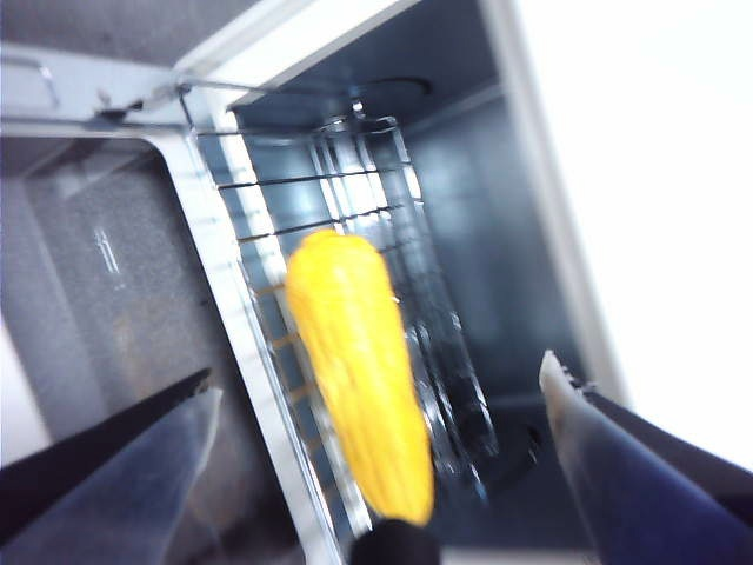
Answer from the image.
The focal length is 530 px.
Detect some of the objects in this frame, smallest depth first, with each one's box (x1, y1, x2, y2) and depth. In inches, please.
- yellow toy corn: [286, 231, 434, 525]; 8.4 in
- gray sink: [1, 137, 304, 563]; 9.6 in
- metal wire dish rack: [175, 80, 499, 549]; 15.0 in

